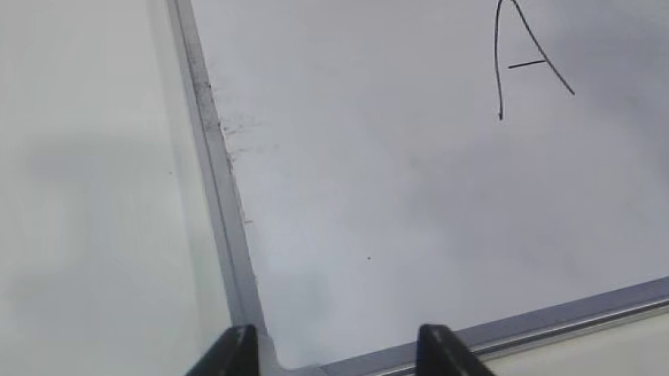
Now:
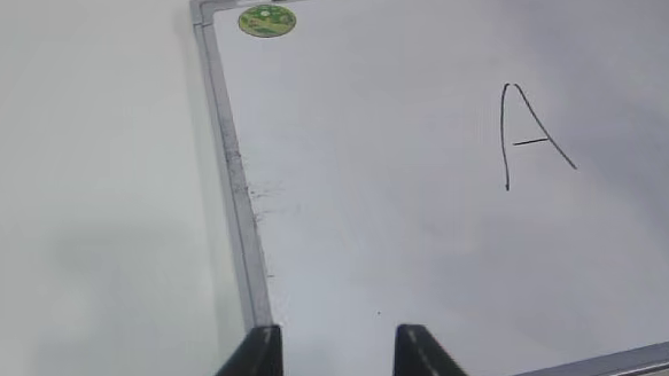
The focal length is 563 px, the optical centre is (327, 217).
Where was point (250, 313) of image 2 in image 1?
[228, 263]
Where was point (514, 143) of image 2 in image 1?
[509, 66]
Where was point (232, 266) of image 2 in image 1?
[207, 211]
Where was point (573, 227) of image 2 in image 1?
[567, 159]
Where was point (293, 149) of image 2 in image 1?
[268, 78]
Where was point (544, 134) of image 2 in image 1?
[541, 55]
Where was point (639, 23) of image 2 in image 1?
out of view
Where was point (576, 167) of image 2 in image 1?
[574, 93]
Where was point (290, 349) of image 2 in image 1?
[272, 298]
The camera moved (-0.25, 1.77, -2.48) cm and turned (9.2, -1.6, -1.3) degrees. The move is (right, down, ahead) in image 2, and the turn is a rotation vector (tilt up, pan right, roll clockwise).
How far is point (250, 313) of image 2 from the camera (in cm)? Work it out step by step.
In image 1: (228, 263)
Lens distortion: small
With the camera's turn undone = (228, 263) rotated by (-9.2, 1.6, 1.3) degrees = (240, 353)
Shift in y = 353 - 313 = 40 px
Pixels from centre = 353 - 217 = 136 px
Depth = (focal length × move down - pixels from centre × move ahead) / shift = (563 × 1.77 - 136 × (-2.48)) / 40 = (996.51 - (-337.28)) / 40 = 1333.79 / 40 = 33.3 cm
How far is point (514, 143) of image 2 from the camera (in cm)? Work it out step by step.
In image 1: (509, 66)
Lens distortion: small
With the camera's turn undone = (509, 66) rotated by (-9.2, 1.6, 1.3) degrees = (523, 163)
Shift in y = 163 - 143 = 20 px
Pixels from centre = 163 - 217 = -54 px
Depth = (focal length × move down - pixels from centre × move ahead) / shift = (563 × 1.77 - (-54) × (-2.48)) / 20 = (996.51 - 133.92) / 20 = 862.59 / 20 = 43.1 cm
